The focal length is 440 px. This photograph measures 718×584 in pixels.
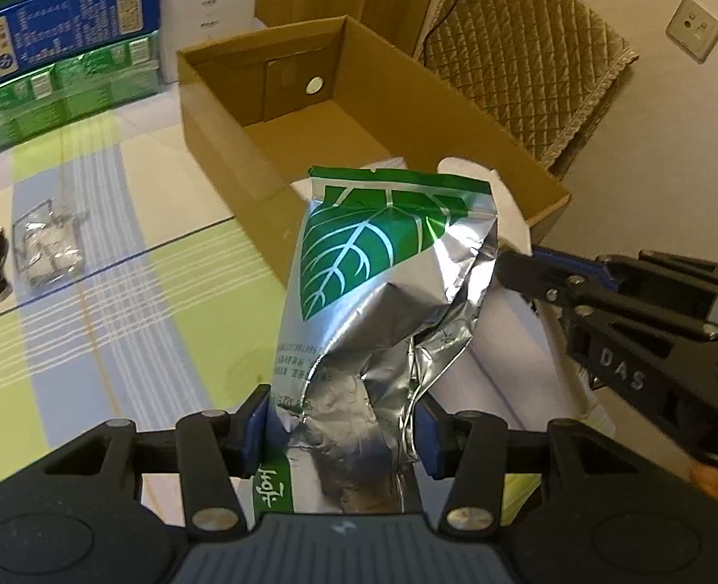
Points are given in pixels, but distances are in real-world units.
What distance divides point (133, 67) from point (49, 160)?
155 millimetres

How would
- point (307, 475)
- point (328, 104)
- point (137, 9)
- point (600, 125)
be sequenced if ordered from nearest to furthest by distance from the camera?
point (307, 475), point (137, 9), point (328, 104), point (600, 125)

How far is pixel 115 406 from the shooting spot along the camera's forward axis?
0.299 m

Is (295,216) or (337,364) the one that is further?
(295,216)

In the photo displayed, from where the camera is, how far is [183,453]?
7.9cm

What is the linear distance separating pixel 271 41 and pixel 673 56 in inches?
25.41

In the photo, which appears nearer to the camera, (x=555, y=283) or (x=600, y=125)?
(x=555, y=283)

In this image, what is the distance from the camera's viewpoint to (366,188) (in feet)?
0.482

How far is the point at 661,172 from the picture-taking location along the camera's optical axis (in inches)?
24.89

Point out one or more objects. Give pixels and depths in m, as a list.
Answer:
- foil bag (382, 291): 0.125 m
- worktop (61, 338): 0.315 m

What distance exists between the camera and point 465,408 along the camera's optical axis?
358 mm

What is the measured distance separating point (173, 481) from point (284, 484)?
220 mm

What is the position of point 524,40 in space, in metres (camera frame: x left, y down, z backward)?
(-0.316, -0.472, -0.680)

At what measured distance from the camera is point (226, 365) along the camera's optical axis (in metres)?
0.339

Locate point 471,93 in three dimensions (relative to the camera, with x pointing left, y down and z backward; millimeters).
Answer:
(-238, -415, -827)

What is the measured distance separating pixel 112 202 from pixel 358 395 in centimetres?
39.7

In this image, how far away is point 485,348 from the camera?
15.53 inches

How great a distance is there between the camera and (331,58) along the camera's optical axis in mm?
479
